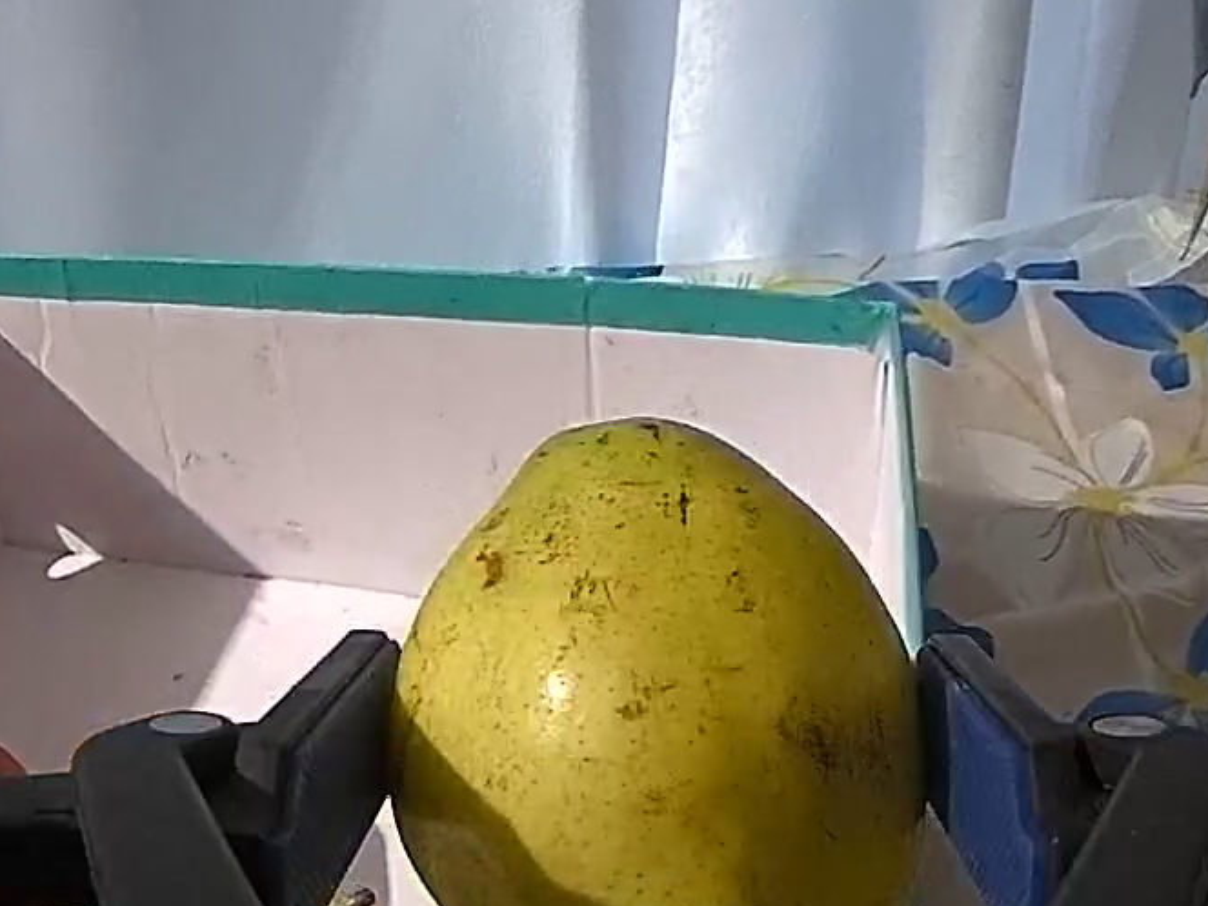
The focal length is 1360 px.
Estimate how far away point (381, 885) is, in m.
0.302
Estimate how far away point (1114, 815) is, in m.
0.081
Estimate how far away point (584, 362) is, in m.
0.348
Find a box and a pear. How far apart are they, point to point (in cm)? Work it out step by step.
Box: pixel (35, 503), depth ≈ 40.1 cm
Pear: pixel (652, 748), depth ≈ 10.9 cm
Difference across the image ≈ 19.7 cm
Depth difference = 40.1 - 10.9 = 29.2 cm
Total distance = sqrt(difference across the image^2 + depth difference^2) = sqrt(19.7^2 + 29.2^2) = 35.2 cm
